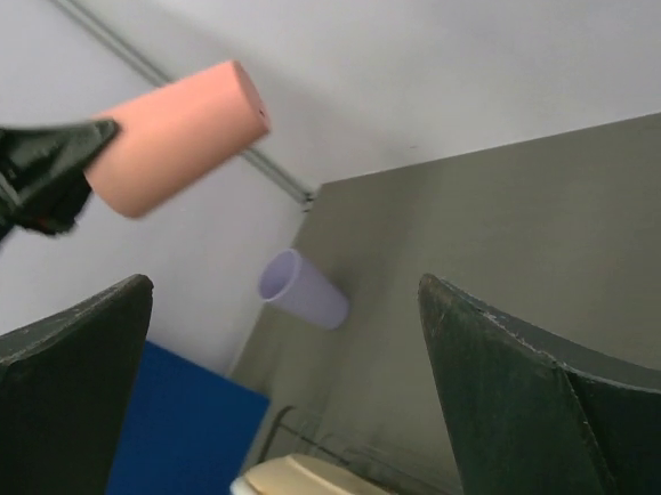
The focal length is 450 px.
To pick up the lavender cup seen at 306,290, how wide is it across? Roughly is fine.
7 centimetres
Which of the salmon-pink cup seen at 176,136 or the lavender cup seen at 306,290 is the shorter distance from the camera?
the salmon-pink cup
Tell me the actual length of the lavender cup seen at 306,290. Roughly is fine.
14 centimetres
